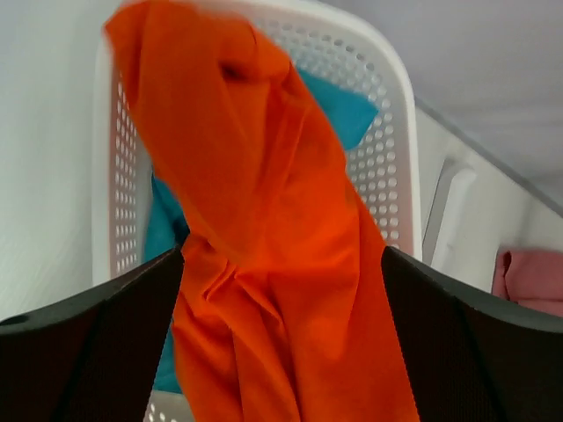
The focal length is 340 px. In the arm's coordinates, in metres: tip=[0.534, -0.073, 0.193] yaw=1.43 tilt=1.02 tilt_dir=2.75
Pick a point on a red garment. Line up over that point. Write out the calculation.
Red garment: pixel (284, 330)
Spot straight below the gripper: (235, 251)
Error right in the image ≈ 0.046 m
Error up in the image ≈ -0.061 m
Image right, in the arm's axes = (cos(yaw), sin(yaw)) = (cos(1.43), sin(1.43)) = (0.140, 0.990)
Image up, in the arm's axes = (-sin(yaw), cos(yaw)) = (-0.990, 0.140)
Move = error right × image right + error up × image up = 0.046 × (0.140, 0.990) + (-0.061) × (-0.990, 0.140) = (0.067, 0.037) m
Target = tip + move = (0.534, -0.073) + (0.067, 0.037) = (0.601, -0.036) m
Distance to move = √(0.067² + 0.037²) = 0.077 m
Lined up before moving (within 0.02 m)? 0.077 ≥ 0.02, so no
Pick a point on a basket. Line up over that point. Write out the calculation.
Basket: pixel (329, 43)
Spot straight below the gripper: (235, 251)
Error right in the image ≈ 0.082 m
Error up in the image ≈ 0.169 m
Image right, in the arm's axes = (cos(yaw), sin(yaw)) = (cos(1.43), sin(1.43)) = (0.140, 0.990)
Image up, in the arm's axes = (-sin(yaw), cos(yaw)) = (-0.990, 0.140)
Move = error right × image right + error up × image up = 0.082 × (0.140, 0.990) + 0.169 × (-0.990, 0.140) = (-0.156, 0.105) m
Target = tip + move = (0.534, -0.073) + (-0.156, 0.105) = (0.378, 0.032) m
Distance to move = √((-0.156)² + 0.105²) = 0.188 m
Lined up before moving (within 0.02 m)? 0.188 ≥ 0.02, so no
